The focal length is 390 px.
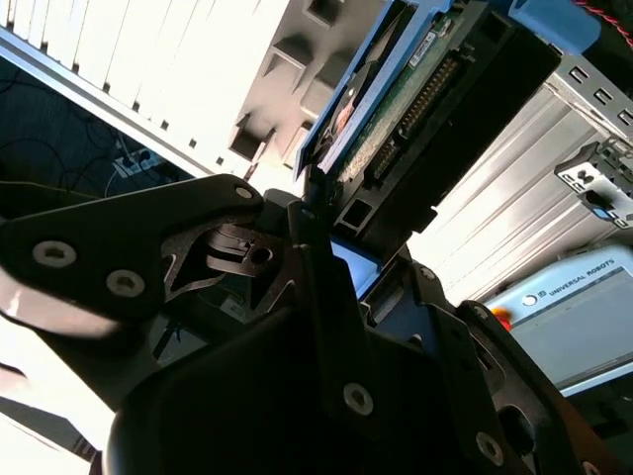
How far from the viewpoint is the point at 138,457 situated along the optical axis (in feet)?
0.168

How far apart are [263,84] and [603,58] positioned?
311 millimetres

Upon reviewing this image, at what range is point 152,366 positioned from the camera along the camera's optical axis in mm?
70

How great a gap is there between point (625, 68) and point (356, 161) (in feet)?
0.725

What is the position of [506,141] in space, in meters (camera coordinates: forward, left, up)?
(0.437, -0.215, 0.106)

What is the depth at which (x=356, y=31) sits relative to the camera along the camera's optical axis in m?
0.389

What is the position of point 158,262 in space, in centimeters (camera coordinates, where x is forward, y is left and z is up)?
(7.7, 3.1, -0.5)

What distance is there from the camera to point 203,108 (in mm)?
470

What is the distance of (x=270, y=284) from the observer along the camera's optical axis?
4.57 inches

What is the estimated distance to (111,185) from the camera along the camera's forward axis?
5.121 feet

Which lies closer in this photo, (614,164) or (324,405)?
(324,405)

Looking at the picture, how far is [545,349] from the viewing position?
557 mm

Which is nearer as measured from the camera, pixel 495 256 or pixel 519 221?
pixel 519 221

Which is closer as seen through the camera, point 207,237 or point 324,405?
point 324,405

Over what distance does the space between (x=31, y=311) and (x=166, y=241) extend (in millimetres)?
28

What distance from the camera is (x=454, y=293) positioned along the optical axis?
1.860 feet

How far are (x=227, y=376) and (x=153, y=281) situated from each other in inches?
0.89

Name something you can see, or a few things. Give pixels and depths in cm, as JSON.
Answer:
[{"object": "disk", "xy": [414, 94], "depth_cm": 11.2}]
